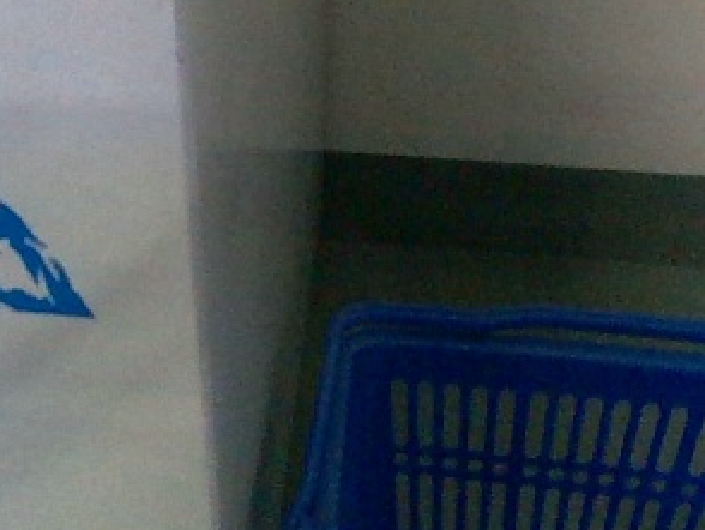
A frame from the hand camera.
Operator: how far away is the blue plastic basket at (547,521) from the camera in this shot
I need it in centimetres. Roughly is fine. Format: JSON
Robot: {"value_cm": 64}
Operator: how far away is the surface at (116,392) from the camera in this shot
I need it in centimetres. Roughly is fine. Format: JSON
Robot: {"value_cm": 35}
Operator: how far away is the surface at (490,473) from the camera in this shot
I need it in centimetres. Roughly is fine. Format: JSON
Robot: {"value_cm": 61}
